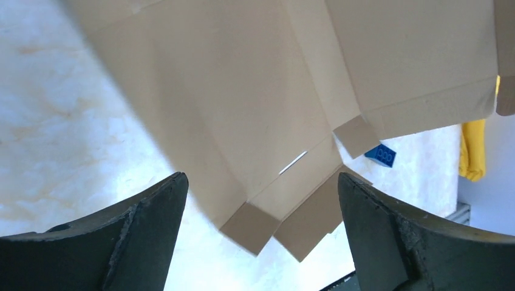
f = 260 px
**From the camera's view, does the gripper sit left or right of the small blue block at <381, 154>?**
Left

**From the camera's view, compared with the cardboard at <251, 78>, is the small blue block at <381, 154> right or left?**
Right

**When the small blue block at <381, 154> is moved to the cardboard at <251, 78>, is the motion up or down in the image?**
Up

